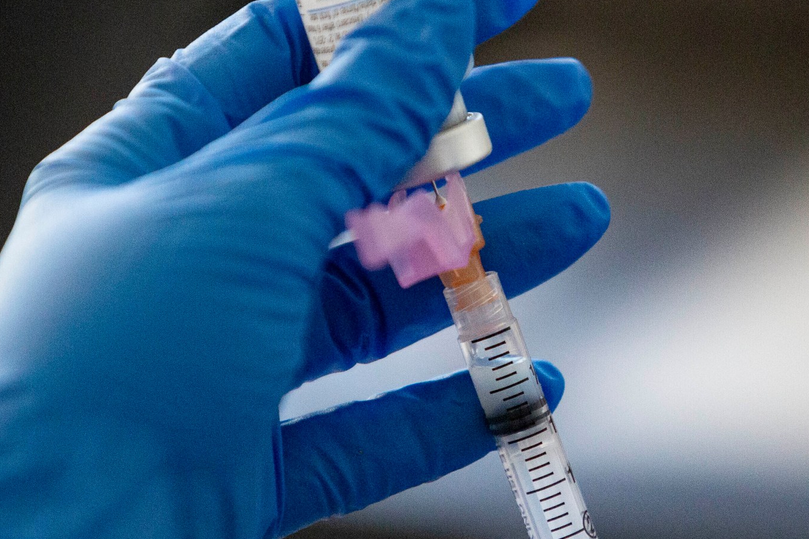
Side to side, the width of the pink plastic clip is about 14 millimetres.
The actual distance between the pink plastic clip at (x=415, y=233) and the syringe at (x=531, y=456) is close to 52 millimetres.
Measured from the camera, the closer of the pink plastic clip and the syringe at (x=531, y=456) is the pink plastic clip.
